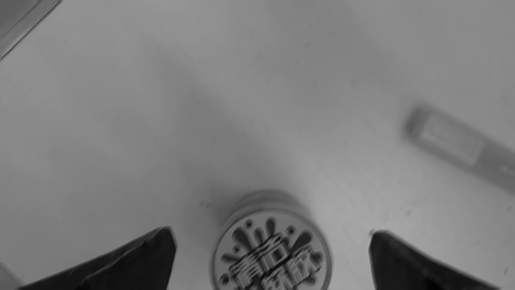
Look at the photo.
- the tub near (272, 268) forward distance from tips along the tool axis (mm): 6
